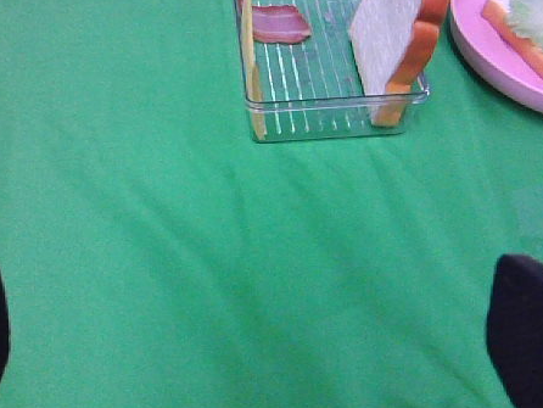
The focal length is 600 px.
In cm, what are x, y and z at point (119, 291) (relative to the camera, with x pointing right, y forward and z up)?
(-9.6, 38.6, -5.5)

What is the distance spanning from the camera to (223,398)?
1.166 feet

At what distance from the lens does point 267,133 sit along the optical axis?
45.8cm

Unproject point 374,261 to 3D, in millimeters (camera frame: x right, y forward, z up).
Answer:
(68, 408, -37)

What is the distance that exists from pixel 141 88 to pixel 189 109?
0.046m

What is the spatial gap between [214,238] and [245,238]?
2.1 cm

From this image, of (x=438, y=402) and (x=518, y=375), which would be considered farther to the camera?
(x=438, y=402)

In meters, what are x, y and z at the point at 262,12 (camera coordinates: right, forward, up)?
(-0.008, 0.537, 0.175)

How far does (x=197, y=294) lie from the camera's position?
15.28 inches

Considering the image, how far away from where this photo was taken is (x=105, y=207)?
419 millimetres

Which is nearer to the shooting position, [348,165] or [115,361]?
[115,361]

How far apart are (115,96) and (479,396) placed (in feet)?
1.089

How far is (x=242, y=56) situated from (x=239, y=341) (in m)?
0.205

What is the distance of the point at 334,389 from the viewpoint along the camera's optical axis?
36.2 cm

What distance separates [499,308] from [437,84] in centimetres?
40.8

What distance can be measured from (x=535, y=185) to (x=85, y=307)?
323 mm

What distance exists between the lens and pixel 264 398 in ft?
1.170

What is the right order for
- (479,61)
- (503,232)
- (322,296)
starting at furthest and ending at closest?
(479,61)
(503,232)
(322,296)

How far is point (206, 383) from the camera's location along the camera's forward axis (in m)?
0.360

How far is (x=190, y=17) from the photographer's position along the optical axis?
0.533 m

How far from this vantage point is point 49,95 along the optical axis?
473 mm

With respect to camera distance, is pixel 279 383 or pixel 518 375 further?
pixel 279 383

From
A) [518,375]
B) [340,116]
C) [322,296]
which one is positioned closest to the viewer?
[518,375]
